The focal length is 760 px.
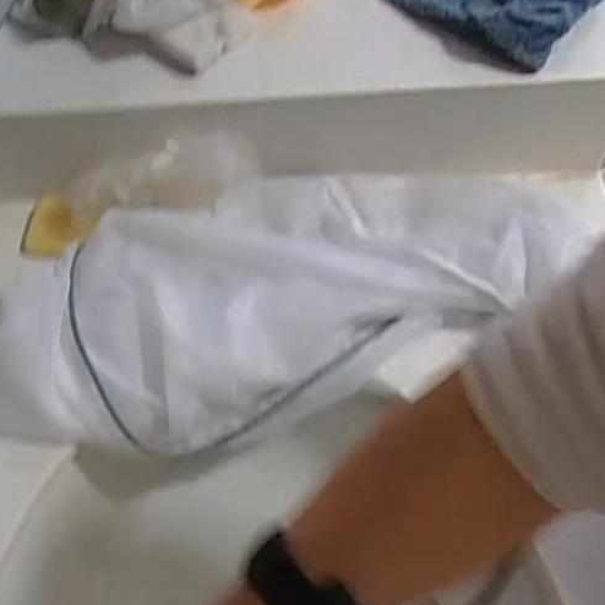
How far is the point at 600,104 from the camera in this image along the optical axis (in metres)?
0.544

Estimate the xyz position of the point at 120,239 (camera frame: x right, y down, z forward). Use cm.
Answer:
(-12.2, -4.2, 49.8)

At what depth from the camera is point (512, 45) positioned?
0.512 metres

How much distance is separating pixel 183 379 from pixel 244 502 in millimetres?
173

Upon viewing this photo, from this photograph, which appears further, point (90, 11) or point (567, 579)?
point (90, 11)

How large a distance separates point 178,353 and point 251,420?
0.075 m

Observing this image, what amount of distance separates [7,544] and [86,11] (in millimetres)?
363

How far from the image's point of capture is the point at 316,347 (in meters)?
0.501

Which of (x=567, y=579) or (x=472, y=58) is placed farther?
(x=472, y=58)

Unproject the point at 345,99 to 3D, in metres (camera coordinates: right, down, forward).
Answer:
(0.029, -0.137, 0.513)

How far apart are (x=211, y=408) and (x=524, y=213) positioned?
9.95 inches

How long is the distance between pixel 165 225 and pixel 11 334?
0.404 ft

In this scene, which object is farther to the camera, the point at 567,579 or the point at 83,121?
the point at 83,121

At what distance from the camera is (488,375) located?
295 millimetres

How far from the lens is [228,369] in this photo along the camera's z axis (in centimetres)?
48.4

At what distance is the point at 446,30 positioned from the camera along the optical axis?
0.527 metres

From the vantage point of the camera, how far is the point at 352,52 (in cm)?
51.8

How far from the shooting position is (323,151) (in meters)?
0.554

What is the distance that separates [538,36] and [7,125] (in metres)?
0.357

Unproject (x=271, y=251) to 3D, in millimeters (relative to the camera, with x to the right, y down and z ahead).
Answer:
(-21, -34, 499)

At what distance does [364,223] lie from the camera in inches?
21.18
